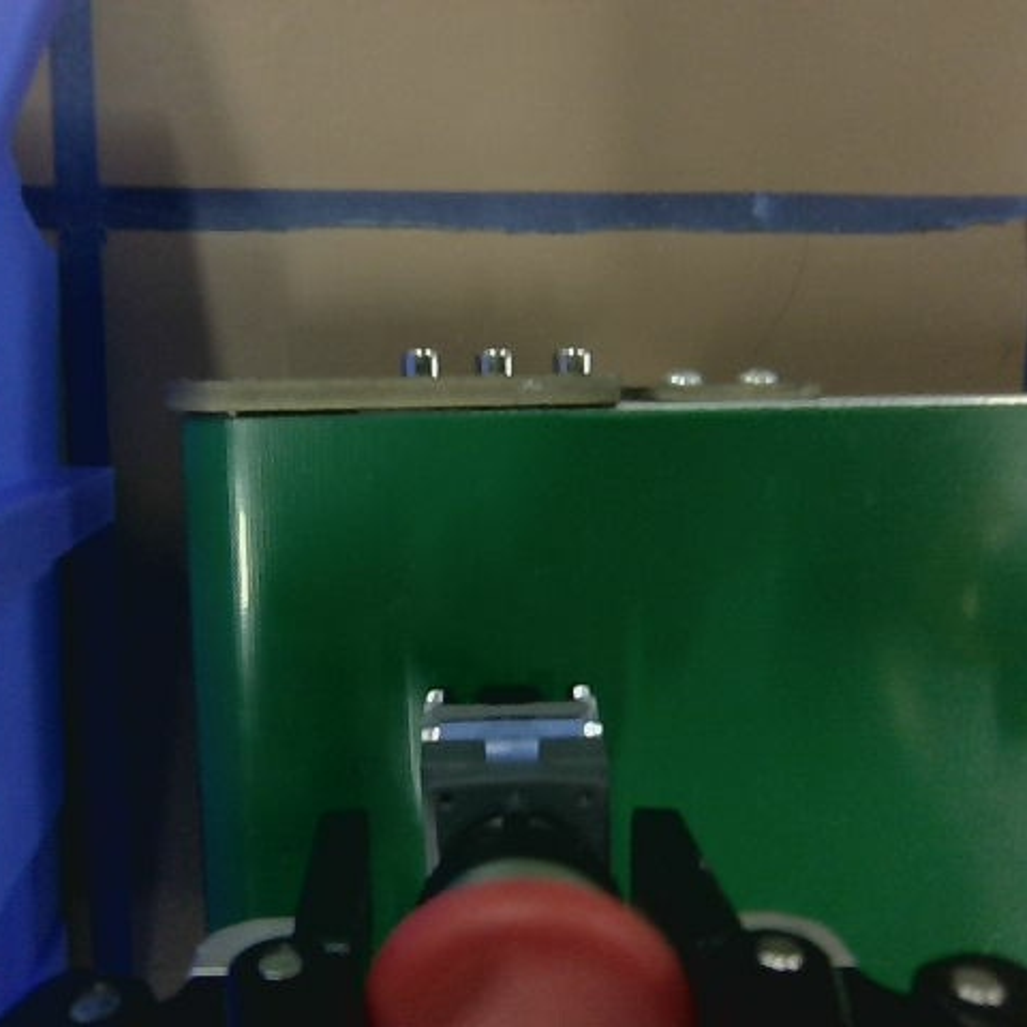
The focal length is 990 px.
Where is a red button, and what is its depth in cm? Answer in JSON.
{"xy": [508, 953], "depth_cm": 11.0}
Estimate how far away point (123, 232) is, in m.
0.23
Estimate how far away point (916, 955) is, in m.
0.20
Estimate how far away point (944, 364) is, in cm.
25.8
